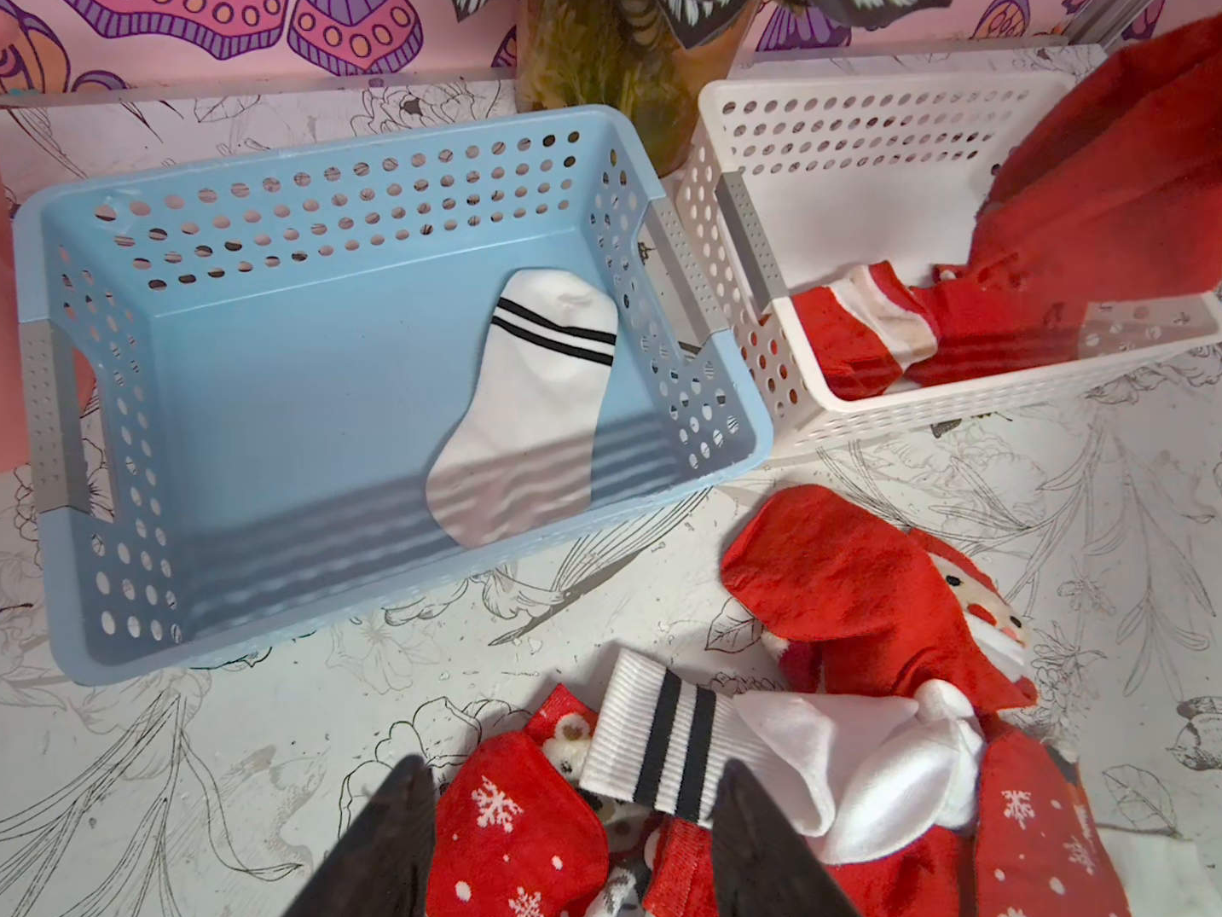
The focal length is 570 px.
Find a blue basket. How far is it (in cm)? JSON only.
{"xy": [318, 153], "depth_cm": 28.5}
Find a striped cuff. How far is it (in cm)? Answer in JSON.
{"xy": [659, 745], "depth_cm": 26.3}
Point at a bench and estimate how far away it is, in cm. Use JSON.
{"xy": [1115, 540], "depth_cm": 38.6}
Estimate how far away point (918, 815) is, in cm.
21.9
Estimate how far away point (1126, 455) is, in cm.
41.1
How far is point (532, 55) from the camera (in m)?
0.380
